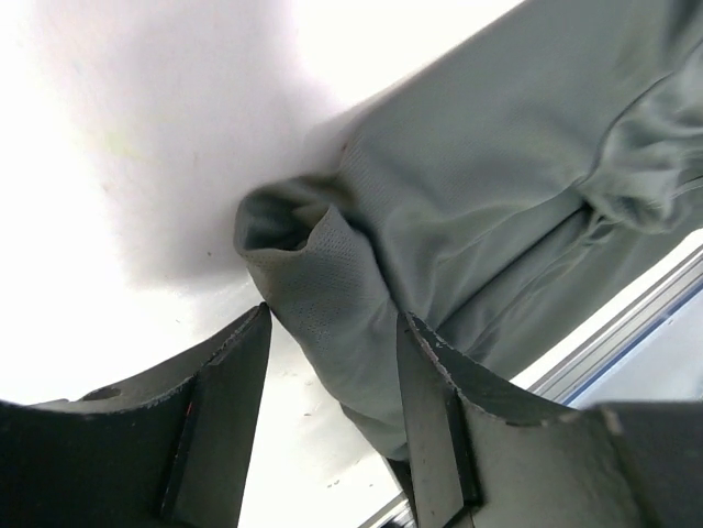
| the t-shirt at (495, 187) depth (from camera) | 19 cm. |
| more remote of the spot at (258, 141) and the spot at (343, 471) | The spot at (343, 471). |
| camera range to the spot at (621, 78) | 20 cm. |
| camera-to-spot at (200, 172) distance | 13 cm. |
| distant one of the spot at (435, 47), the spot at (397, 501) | The spot at (397, 501). |
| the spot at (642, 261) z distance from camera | 30 cm. |
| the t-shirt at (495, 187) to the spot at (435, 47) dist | 6 cm. |
